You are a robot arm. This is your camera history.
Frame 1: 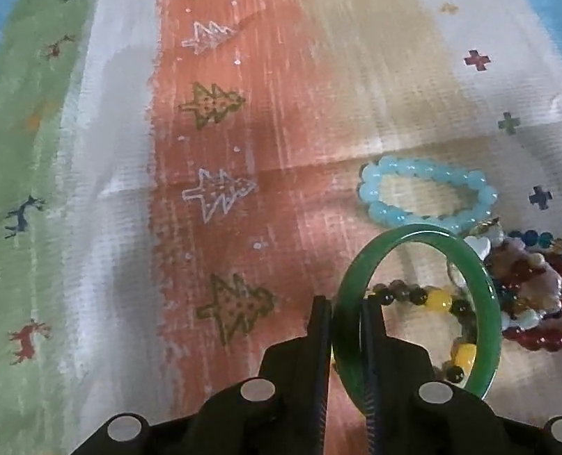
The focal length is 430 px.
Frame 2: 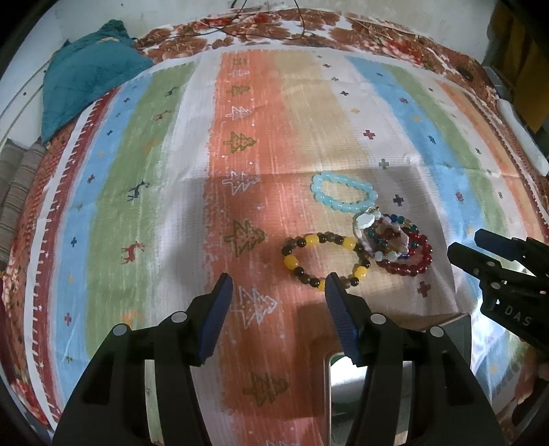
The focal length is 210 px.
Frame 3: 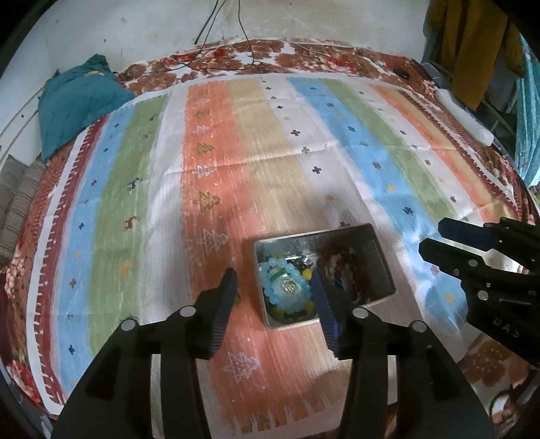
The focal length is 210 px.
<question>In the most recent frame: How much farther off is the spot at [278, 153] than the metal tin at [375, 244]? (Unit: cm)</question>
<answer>15.0 cm</answer>
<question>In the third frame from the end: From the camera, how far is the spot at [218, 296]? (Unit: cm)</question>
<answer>22.1 cm</answer>
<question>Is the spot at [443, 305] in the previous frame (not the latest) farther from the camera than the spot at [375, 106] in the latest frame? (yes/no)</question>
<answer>No</answer>
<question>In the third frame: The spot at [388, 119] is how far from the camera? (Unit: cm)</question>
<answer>48.3 cm</answer>
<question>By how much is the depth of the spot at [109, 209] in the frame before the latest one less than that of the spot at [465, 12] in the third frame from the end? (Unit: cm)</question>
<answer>6.7 cm</answer>
